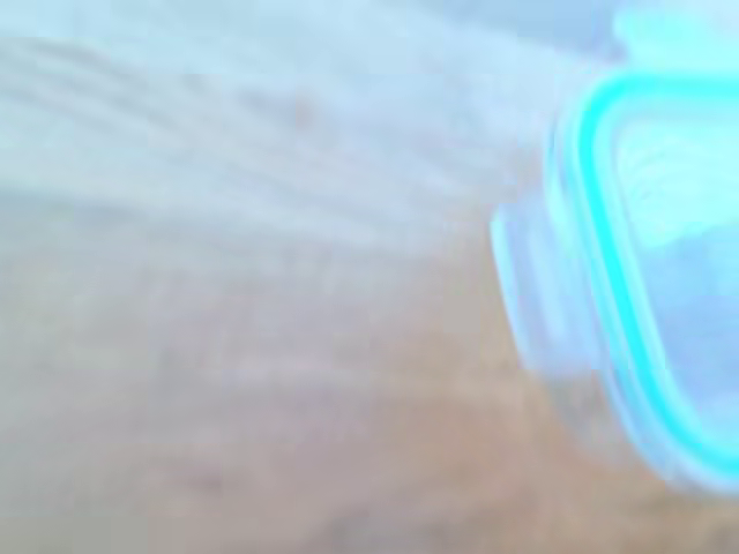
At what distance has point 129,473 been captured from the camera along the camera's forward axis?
19.5 centimetres

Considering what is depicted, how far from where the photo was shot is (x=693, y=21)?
35.2cm

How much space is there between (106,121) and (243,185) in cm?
4.7

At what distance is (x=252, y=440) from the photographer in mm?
210

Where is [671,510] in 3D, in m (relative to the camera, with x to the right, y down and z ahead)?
(0.109, 0.085, 0.260)

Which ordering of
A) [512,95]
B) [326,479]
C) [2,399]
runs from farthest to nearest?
[512,95] > [326,479] > [2,399]

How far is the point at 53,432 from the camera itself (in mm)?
191

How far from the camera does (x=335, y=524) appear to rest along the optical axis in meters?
0.211

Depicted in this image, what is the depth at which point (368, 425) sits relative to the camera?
225mm

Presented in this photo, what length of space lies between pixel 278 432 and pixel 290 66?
5.25 inches

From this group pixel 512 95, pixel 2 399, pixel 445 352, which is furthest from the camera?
pixel 512 95

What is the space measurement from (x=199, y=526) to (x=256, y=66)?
15.7 centimetres

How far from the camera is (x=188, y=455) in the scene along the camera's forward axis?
7.94 inches

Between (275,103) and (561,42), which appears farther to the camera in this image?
(561,42)

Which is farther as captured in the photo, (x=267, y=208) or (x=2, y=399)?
(x=267, y=208)

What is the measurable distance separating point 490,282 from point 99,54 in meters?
0.156

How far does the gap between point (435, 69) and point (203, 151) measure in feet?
0.342

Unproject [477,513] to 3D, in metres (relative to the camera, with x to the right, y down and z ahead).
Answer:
(0.032, 0.077, 0.230)

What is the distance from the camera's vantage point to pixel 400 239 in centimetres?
25.2

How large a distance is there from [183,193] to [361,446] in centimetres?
10.1

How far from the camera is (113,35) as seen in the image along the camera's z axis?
234 mm

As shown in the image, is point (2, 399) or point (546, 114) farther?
point (546, 114)

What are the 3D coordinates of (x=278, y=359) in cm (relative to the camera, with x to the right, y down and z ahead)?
(-3.2, 2.5, 22.1)
